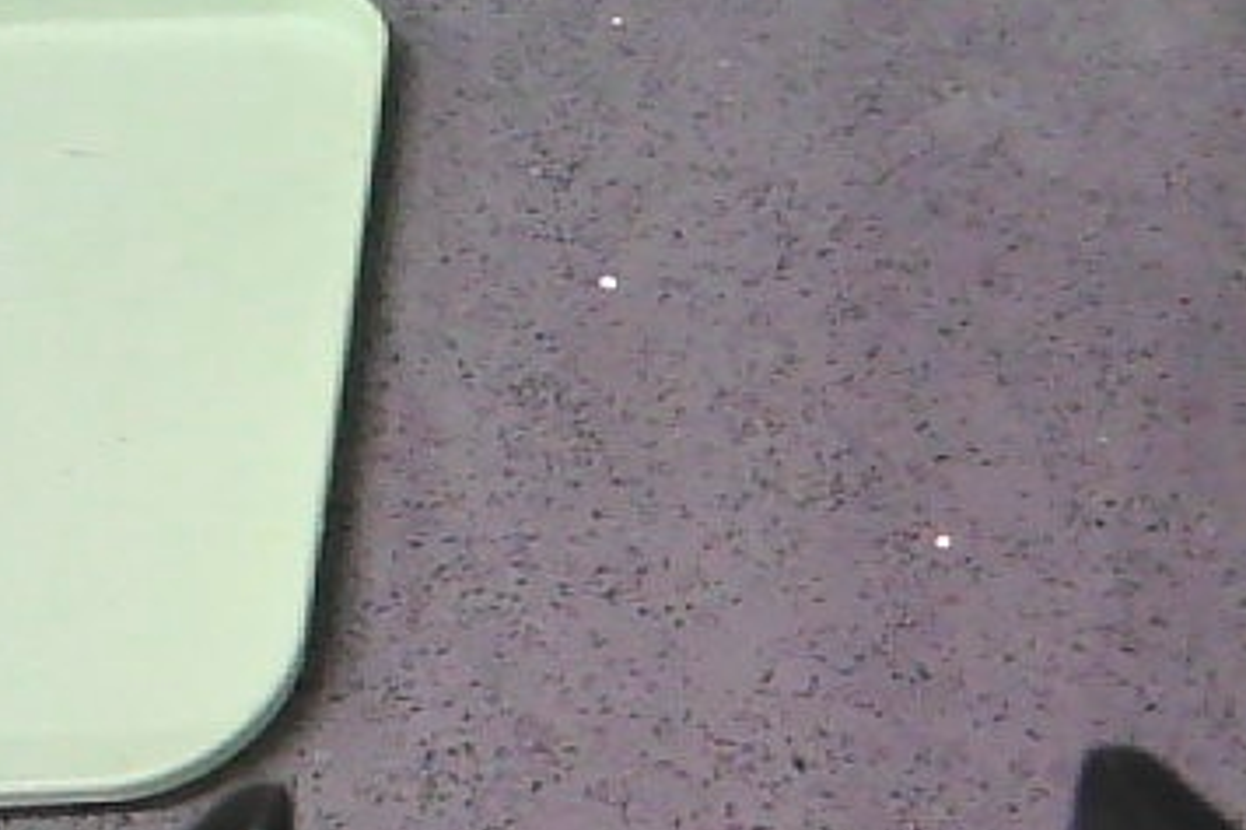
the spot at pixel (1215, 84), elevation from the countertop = 0.0cm
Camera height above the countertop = 29.7cm
